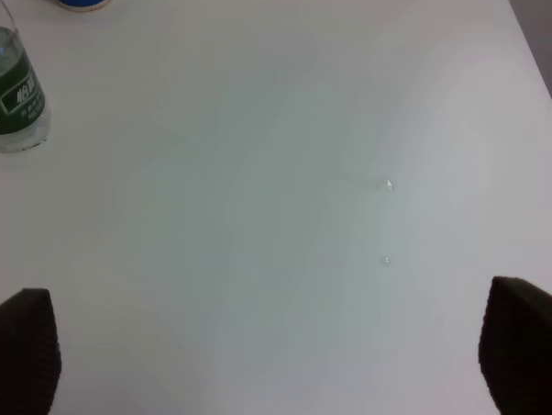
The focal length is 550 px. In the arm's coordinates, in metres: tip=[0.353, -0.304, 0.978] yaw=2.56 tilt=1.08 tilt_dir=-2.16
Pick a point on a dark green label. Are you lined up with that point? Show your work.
Dark green label: at (15, 94)
Going straight down, the gripper lands: below the picture
Error right in the picture ≈ -0.172 m
Error up in the picture ≈ 0.258 m
Picture right, in the arm's axes = (cos(yaw), sin(yaw)) = (cos(2.56), sin(2.56)) = (-0.836, 0.549)
Picture up, in the arm's axes = (-sin(yaw), cos(yaw)) = (-0.549, -0.836)
Move = error right × picture right + error up × picture up = -0.172 × (-0.836, 0.549) + 0.258 × (-0.549, -0.836) = (0.002, -0.310) m
Target = tip + move = (0.353, -0.304) + (0.002, -0.310) = (0.355, -0.614) m
Length of the move = √(0.002² + (-0.310)²) = 0.310 m
Lined up (within 0.02 m)? 0.310 ≥ 0.02, so no
